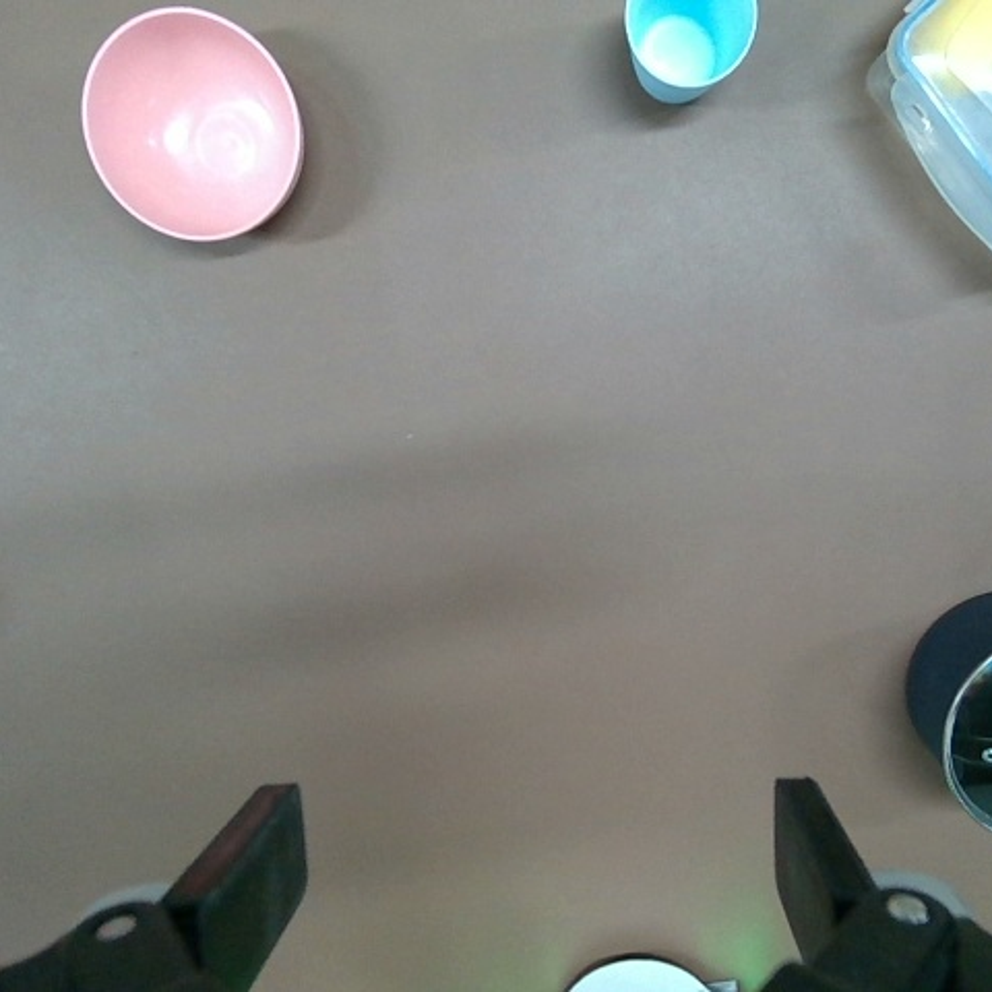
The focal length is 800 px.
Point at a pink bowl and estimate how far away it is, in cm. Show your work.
Location: (189, 108)
Opposite edges: (97, 170), (284, 77)
Size in pixels = sqrt((284 - 97)^2 + (170 - 77)^2) = 209 px
True size ≈ 13.2 cm
Distance = focal length * true size / size in pixels = 800 * 13.2 / 209 = 50.5 cm
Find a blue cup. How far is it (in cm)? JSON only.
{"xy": [689, 42], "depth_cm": 53.3}
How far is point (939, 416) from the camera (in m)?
0.59
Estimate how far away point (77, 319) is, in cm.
57.0
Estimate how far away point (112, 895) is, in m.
0.68
